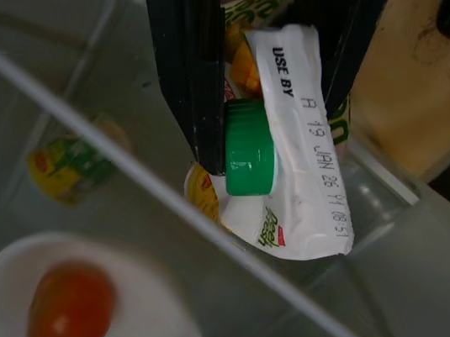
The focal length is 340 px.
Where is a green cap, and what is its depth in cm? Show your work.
Position in the image: (248, 160)
Opposite edges: (250, 100), (251, 195)
Size in pixels = sqrt((251 - 250)^2 + (195 - 100)^2) = 95 px
Physical size ≈ 2.4 cm
Distance from the camera = focal length * physical size / size in pixels = 340 * 2.4 / 95 = 8.6 cm
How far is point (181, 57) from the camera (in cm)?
7.1
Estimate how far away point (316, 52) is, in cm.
6.9
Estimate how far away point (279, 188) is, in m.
0.09
